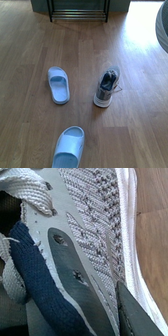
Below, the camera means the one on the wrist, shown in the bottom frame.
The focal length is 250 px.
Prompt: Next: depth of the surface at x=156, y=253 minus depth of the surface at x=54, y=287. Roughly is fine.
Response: 46 cm

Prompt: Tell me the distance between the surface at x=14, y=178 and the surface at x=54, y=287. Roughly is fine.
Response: 4 cm

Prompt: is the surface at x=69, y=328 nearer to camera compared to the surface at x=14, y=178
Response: yes

